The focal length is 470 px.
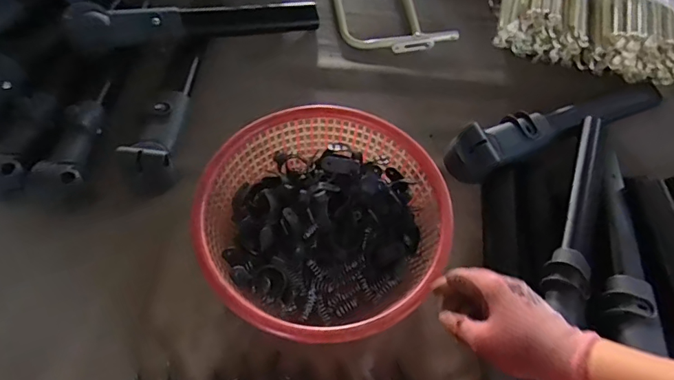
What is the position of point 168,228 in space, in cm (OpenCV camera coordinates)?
(-22.8, 5.2, 63.6)

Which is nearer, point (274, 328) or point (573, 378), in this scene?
point (573, 378)

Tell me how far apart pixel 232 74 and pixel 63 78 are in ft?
0.815

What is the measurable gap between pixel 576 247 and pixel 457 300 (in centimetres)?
20.8

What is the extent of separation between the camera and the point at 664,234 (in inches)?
23.69

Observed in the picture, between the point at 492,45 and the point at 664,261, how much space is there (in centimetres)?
44.6

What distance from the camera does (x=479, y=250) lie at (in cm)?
62.9

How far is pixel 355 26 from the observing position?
0.867 metres

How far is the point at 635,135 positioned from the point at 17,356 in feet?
2.883

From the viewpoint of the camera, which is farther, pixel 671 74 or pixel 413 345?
pixel 671 74

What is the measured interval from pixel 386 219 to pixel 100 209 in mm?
390

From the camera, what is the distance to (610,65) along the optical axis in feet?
2.543

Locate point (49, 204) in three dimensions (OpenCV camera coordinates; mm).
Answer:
(-387, 20, 633)

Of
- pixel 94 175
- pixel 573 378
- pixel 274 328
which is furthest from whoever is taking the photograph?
pixel 94 175

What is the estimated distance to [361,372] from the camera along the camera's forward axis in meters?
0.559

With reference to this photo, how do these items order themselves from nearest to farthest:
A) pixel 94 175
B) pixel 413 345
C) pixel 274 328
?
pixel 274 328 < pixel 413 345 < pixel 94 175

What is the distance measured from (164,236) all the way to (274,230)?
0.159 m

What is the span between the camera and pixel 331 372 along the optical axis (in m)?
0.556

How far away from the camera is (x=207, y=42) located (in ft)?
2.456

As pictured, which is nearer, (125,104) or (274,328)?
(274,328)

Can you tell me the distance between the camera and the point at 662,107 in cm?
74.2

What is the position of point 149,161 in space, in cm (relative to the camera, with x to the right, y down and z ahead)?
(-25.0, -3.8, 62.5)

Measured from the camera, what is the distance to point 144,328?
0.577m
